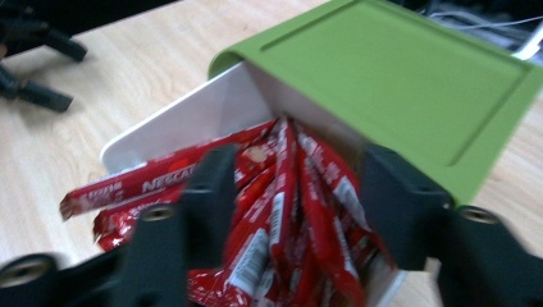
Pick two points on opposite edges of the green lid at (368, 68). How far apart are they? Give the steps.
Physical size ~ 13.4 cm
Endpoints: (283, 24), (506, 140)
Apparent size = sqrt((506 - 283)**2 + (140 - 24)**2) = 251 px
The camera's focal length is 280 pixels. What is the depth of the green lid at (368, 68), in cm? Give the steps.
Depth = focal length * physical size / apparent size = 280 * 13.4 / 251 = 14.9 cm
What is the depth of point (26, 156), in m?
0.265
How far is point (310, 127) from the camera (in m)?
0.208
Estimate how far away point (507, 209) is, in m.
0.244
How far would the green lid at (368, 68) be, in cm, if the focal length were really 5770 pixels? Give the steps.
Depth = focal length * physical size / apparent size = 5770 * 13.4 / 251 = 308.0 cm
